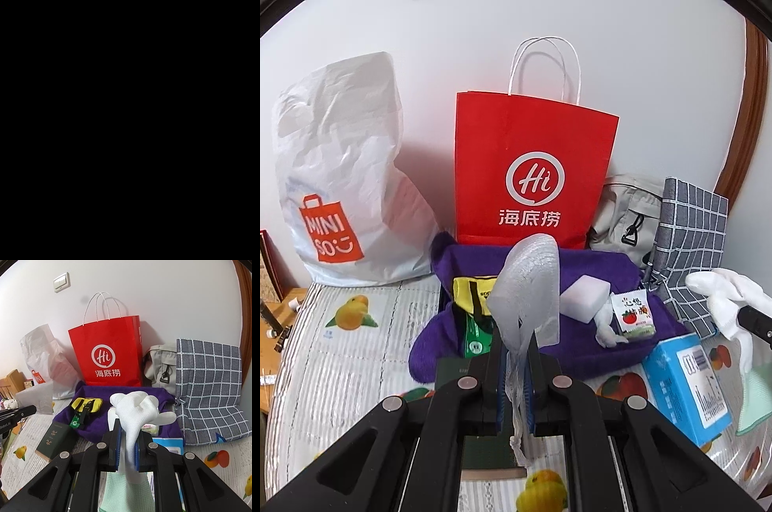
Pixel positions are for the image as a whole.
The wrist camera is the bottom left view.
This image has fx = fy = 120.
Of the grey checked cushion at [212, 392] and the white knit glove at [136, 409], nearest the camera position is the white knit glove.
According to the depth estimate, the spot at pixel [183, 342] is 28.6 cm from the camera.
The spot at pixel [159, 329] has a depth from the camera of 41.5 cm.
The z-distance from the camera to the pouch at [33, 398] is 18.9 cm.
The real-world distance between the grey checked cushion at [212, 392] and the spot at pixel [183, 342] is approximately 18.3 cm.
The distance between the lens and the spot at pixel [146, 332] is 43.1 cm.
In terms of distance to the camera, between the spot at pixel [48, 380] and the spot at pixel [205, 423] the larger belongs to the spot at pixel [48, 380].
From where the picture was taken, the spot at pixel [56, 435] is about 25.8 cm away.
